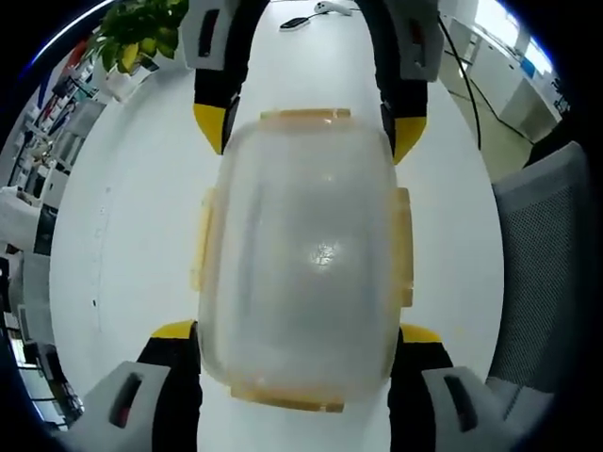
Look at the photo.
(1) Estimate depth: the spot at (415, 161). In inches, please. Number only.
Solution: 7
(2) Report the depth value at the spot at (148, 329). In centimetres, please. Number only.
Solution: 17
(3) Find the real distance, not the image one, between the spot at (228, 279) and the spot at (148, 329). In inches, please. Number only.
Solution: 6
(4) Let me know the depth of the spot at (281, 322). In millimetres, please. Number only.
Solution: 129
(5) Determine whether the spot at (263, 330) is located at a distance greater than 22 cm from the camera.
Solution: no
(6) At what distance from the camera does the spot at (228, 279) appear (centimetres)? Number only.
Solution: 14
